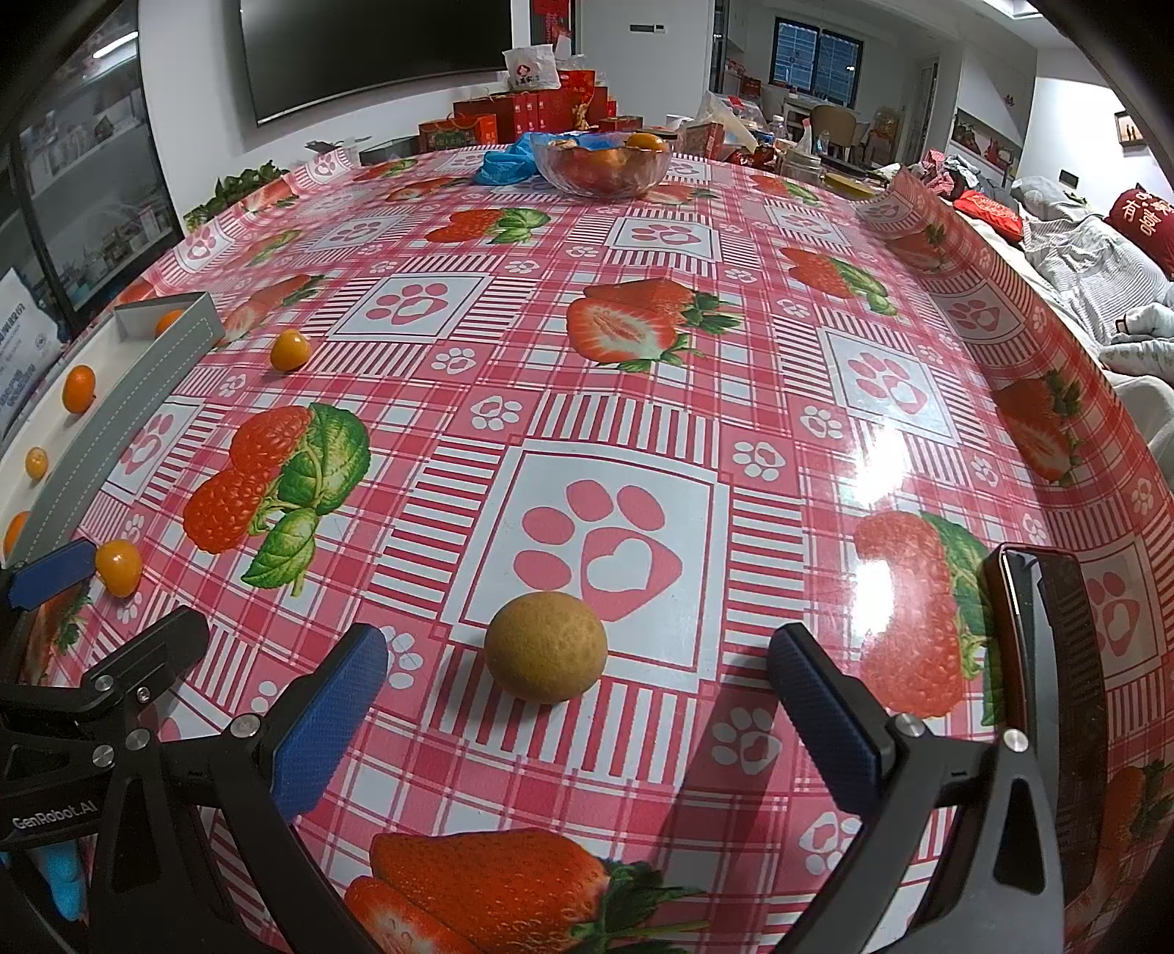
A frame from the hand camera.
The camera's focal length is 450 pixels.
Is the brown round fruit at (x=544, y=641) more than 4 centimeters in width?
No
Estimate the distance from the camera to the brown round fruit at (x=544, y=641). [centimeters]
Approx. 9.1 centimeters
